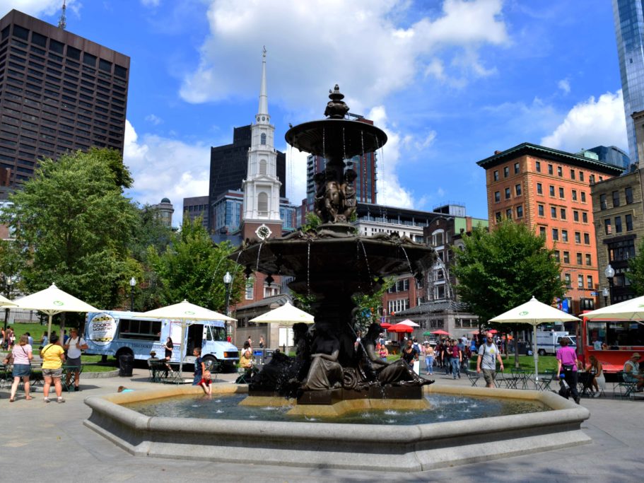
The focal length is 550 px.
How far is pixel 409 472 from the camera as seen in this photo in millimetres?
6368

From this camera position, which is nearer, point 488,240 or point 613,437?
point 613,437

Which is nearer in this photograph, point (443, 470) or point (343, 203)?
point (443, 470)

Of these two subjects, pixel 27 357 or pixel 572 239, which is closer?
pixel 27 357

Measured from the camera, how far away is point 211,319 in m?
21.9

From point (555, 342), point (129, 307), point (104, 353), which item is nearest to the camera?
point (104, 353)

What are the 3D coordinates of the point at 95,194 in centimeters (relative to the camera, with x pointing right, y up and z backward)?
(-1579, 330, -3821)

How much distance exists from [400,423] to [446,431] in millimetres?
2042

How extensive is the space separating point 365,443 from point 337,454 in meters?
0.38

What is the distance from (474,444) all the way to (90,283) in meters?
34.2

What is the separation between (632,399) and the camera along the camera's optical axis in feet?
53.2

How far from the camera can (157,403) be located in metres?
12.0

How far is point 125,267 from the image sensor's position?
3790 centimetres

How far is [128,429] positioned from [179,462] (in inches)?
52.9

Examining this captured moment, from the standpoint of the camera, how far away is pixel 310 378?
992 centimetres

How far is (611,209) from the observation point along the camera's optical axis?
58473mm

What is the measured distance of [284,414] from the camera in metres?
9.68

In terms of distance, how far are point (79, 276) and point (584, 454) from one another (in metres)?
33.6

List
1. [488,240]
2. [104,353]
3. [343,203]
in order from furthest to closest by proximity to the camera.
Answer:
[488,240]
[104,353]
[343,203]

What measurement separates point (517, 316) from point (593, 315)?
251 cm

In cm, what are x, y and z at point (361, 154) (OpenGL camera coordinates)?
(93, 204, -1283)

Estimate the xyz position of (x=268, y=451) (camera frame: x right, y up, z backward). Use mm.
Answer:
(-669, -2649, -6906)

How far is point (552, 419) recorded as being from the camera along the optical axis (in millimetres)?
8018
